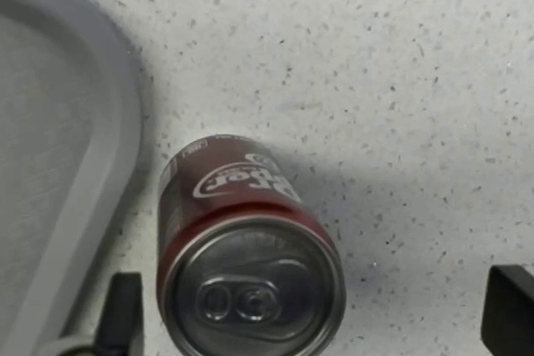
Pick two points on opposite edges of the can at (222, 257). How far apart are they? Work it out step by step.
True span ~ 5.2 cm
Edges: (158, 257), (338, 257)
Span in pixels = 338 - 158 = 180 px
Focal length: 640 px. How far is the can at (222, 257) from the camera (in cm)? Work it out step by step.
Depth = focal length * true span / span in pixels = 640 * 5.2 / 180 = 18.5 cm
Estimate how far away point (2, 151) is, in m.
0.267
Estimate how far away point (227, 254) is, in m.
0.181
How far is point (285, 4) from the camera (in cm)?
25.7
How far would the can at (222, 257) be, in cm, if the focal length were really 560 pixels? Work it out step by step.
Depth = focal length * true span / span in pixels = 560 * 5.2 / 180 = 16.2 cm
